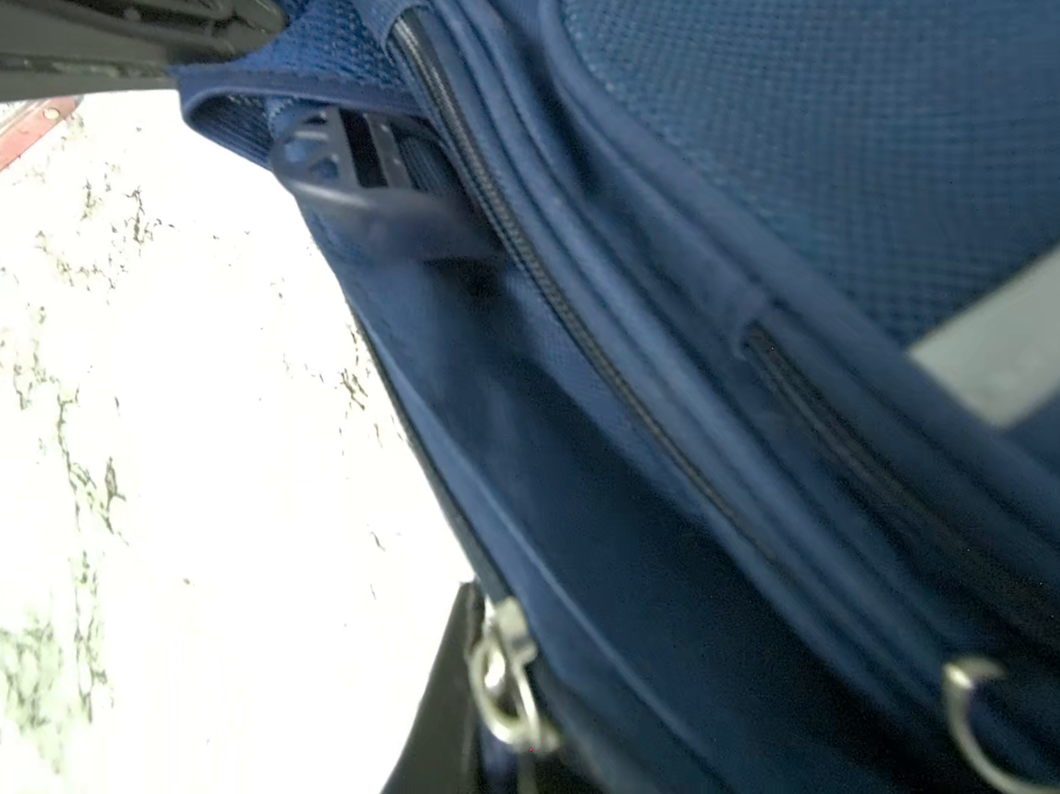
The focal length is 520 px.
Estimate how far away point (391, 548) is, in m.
0.14
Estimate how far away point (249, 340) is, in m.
0.18
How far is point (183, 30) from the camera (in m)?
0.11
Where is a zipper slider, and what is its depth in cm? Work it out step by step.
Position in the image: (503, 649)
Edge pixels: (486, 604), (526, 751)
Span in the image = sqrt((526 - 486)^2 + (751 - 604)^2) = 152 px
Real span: about 2.1 cm
Distance from the camera = focal length * real span / span in the image = 520 * 2.1 / 152 = 7.2 cm
